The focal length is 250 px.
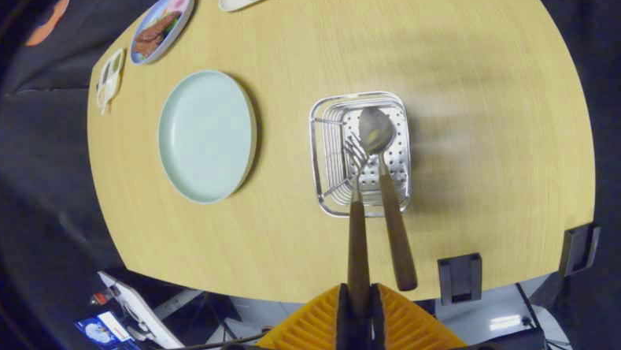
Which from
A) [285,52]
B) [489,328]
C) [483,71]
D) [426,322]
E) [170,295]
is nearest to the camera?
[426,322]

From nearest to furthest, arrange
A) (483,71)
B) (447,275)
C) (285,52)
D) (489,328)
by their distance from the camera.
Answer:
(483,71), (447,275), (285,52), (489,328)

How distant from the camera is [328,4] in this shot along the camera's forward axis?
267 millimetres

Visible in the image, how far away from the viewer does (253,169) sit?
0.342 meters

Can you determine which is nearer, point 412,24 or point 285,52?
point 412,24

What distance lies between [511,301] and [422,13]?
147.1cm

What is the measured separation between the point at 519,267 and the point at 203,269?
53.0 centimetres

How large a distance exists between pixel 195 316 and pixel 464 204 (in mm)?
2112

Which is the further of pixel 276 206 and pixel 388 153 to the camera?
pixel 276 206

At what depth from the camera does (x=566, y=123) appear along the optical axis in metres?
0.181

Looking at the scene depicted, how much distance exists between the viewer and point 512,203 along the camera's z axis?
224mm

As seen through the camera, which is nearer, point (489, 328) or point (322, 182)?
point (322, 182)

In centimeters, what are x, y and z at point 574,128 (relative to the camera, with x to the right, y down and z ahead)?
(31.9, -7.2, 17.7)

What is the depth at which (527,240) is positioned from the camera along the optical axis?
8.61 inches

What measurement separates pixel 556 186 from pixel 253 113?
15.76 inches

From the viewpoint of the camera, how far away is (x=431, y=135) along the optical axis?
251mm

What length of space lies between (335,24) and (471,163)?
258mm

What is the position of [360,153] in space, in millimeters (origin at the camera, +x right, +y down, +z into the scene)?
(54, -27, 275)

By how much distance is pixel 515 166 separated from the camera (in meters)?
0.218

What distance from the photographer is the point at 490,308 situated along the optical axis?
884 mm

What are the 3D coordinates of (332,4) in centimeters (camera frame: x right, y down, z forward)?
(1.3, -26.3, 26.5)

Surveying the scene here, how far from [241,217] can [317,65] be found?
26.3 cm

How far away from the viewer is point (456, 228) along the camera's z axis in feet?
0.832
